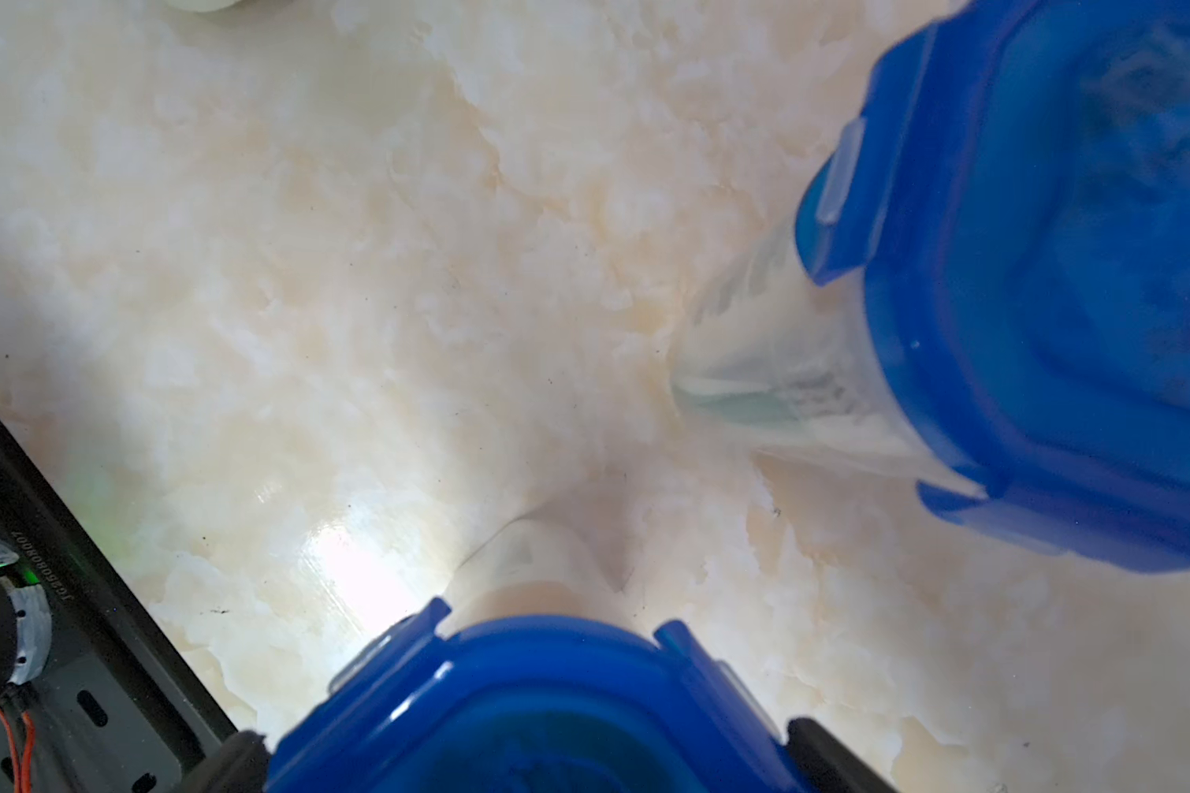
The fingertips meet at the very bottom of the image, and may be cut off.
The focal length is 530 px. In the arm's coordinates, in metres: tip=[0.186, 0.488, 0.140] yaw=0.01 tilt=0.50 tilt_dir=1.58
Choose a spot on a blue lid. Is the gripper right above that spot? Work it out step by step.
Blue lid: pixel (1063, 205)
Where the gripper would land: (530, 597)
Offset right in the image ≈ 0.075 m
Offset up in the image ≈ 0.083 m
Image right, in the arm's axes = (cos(yaw), sin(yaw)) = (cos(0.01), sin(0.01)) = (1.000, 0.010)
Image up, in the arm's axes = (-sin(yaw), cos(yaw)) = (-0.010, 1.000)
Move = offset right × image right + offset up × image up = 0.075 × (1.000, 0.010) + 0.083 × (-0.010, 1.000) = (0.074, 0.084) m
New position = tip + move = (0.186, 0.488) + (0.074, 0.084) = (0.260, 0.572) m
Distance to move = √(0.074² + 0.084²) = 0.112 m
Lined up (within 0.02 m)? 0.112 ≥ 0.02, so no
